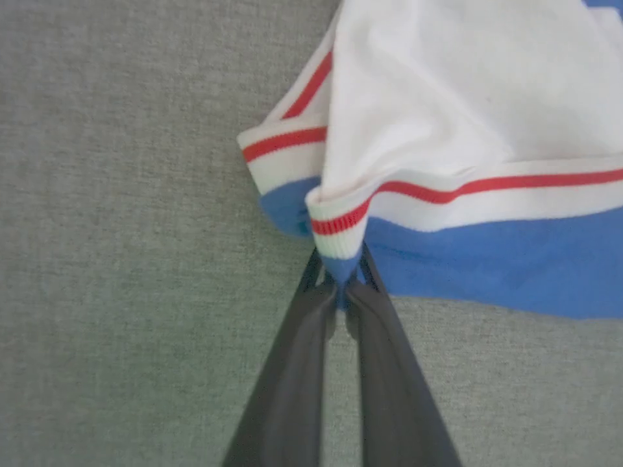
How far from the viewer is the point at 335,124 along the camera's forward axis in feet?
0.315

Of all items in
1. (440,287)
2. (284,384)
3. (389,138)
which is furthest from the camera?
(440,287)

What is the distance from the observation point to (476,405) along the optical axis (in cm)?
13.1

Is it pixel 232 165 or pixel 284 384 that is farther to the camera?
pixel 232 165

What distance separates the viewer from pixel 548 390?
0.133m

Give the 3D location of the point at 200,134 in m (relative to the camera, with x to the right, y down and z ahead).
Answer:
(-0.038, -0.034, 0.108)

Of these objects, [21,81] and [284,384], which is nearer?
[284,384]

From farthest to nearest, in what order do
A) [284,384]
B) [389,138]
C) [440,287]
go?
[440,287], [389,138], [284,384]

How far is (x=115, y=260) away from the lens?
0.108 metres

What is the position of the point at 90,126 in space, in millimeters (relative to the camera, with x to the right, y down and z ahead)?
(-73, -35, 104)

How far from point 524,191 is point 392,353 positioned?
8.8cm

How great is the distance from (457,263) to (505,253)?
20mm

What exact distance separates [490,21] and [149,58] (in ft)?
0.402

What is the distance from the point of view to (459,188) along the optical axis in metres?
0.107

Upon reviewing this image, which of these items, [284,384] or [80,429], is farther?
[80,429]

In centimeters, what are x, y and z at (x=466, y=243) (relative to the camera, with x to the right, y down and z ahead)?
(5.7, 0.4, 11.3)

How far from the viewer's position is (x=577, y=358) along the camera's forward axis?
133 mm

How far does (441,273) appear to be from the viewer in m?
0.116

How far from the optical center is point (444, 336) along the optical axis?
0.125m

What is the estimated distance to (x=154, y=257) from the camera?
109 mm

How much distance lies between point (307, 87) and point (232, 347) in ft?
0.315

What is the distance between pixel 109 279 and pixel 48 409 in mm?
53

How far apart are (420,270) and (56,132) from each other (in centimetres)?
13.3
